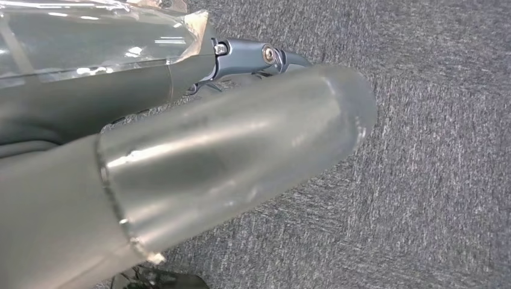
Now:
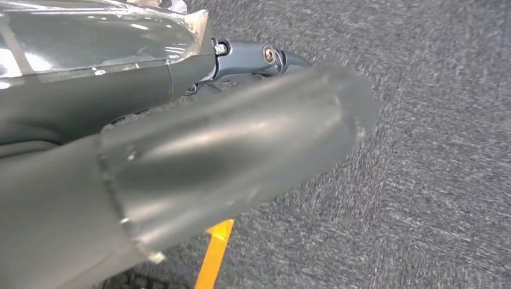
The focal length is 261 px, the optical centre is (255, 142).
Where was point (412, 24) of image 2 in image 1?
out of view
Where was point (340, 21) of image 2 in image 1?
out of view
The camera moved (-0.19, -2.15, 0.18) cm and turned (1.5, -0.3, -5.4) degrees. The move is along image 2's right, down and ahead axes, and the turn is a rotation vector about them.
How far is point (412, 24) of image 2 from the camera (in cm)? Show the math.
Same point in image 1: out of view, so can't triangulate
Estimated depth ≈ 58.7 cm
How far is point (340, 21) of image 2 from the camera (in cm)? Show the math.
Same point in image 1: out of view, so can't triangulate
Estimated depth ≈ 58.3 cm
